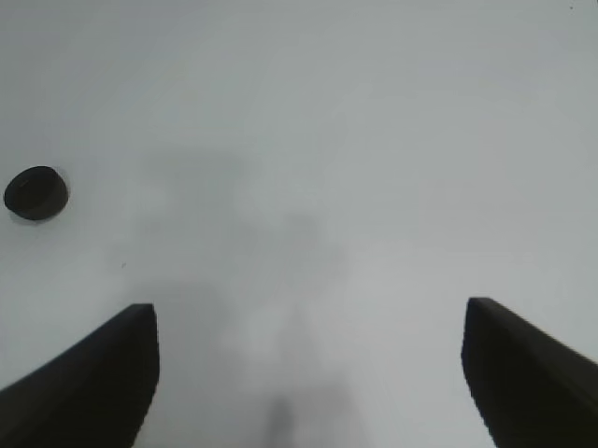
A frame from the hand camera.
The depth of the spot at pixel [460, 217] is 38 cm.
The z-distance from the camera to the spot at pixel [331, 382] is 32 cm.
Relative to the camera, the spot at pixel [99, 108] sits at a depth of 46 cm.
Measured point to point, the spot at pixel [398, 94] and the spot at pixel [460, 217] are 14 cm apart.
